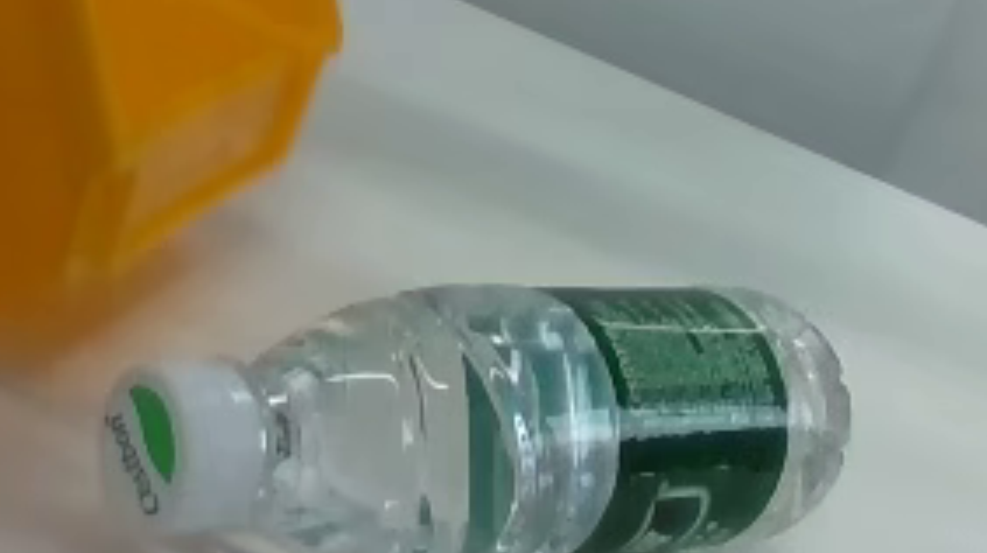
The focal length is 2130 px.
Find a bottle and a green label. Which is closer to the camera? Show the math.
Bottle: at (446, 435), depth ≈ 41.7 cm
Green label: at (694, 365), depth ≈ 46.0 cm
Comparison: 41.7 < 46.0
Closer to the camera: bottle
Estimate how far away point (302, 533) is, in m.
0.414
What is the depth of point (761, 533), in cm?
49.0
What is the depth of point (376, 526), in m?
0.413
